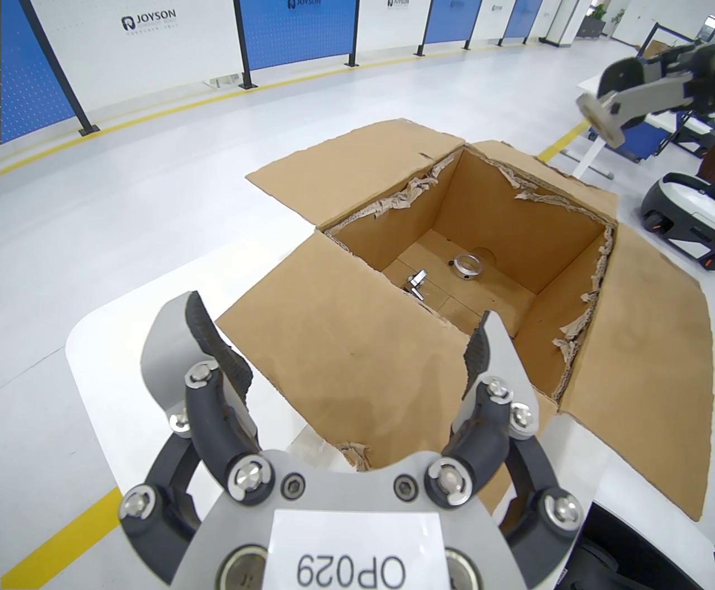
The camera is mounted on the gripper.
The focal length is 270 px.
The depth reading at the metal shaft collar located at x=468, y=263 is 0.46 meters.
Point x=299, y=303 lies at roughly 0.21 meters from the camera.
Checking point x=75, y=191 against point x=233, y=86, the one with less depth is point x=75, y=191.
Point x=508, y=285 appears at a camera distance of 0.45 meters.
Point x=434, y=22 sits 3.30 meters from the camera.
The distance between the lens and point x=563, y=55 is 4.52 meters.
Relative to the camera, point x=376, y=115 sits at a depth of 2.33 meters.
